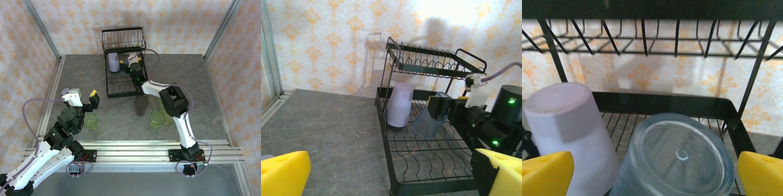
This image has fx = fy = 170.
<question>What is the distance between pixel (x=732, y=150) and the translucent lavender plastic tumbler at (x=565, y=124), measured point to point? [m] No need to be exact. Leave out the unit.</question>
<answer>0.27</answer>
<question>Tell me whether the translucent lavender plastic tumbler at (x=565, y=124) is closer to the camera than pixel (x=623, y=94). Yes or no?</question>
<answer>Yes</answer>
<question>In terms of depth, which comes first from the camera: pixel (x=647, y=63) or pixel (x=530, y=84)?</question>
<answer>pixel (x=647, y=63)</answer>
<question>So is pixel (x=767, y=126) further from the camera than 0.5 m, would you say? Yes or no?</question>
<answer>No</answer>
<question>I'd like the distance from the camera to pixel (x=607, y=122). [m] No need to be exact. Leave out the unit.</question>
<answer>0.33</answer>
